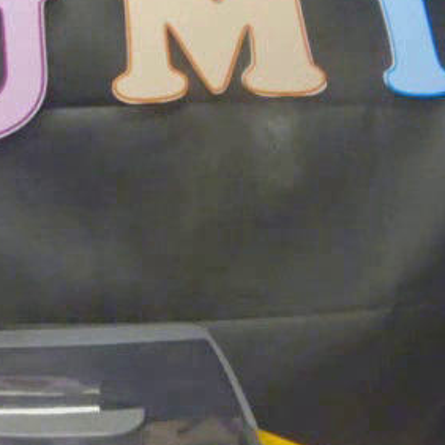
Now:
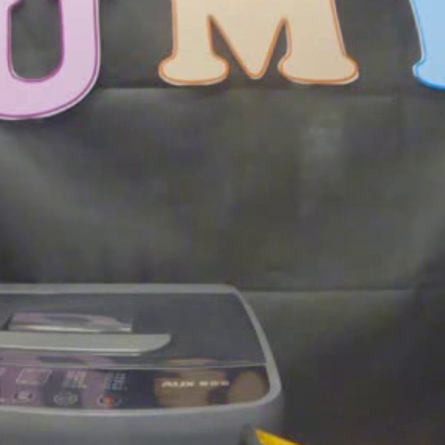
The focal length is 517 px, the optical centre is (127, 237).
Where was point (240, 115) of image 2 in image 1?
[201, 133]
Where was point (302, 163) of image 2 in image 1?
[268, 181]
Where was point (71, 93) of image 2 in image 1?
[17, 115]
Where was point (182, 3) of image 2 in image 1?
[136, 12]
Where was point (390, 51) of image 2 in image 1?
[359, 57]
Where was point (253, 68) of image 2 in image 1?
[214, 81]
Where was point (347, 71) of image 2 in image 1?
[315, 81]
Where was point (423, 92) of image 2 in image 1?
[394, 100]
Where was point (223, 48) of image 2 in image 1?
[181, 60]
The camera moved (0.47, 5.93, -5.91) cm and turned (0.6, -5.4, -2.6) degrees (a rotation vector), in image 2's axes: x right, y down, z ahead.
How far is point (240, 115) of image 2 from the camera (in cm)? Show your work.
Match in image 1: (201, 133)
Lens distortion: too large to triangulate
Depth by eye ≈ 76.6 cm
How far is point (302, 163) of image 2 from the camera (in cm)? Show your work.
Match in image 1: (268, 181)
Lens distortion: too large to triangulate
Depth by eye ≈ 76.2 cm
